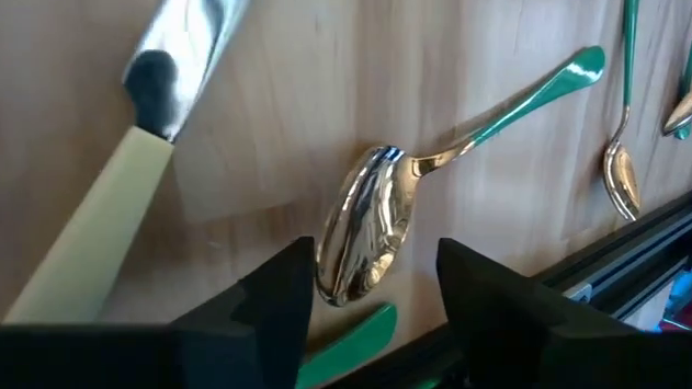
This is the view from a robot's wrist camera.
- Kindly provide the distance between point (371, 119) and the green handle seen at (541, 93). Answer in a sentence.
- I'd say 0.099 meters.
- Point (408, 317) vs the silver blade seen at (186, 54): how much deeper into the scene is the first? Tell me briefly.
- Around 0.085 meters deeper.
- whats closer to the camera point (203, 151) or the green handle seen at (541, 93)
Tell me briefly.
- Point (203, 151), it seems.
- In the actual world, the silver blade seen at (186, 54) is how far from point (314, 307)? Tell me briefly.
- Best guess: 0.091 meters.
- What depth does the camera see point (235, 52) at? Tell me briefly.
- Depth: 0.095 meters.
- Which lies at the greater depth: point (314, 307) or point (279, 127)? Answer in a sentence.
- Point (314, 307) is the more distant one.
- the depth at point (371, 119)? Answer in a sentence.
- The depth is 0.125 meters.
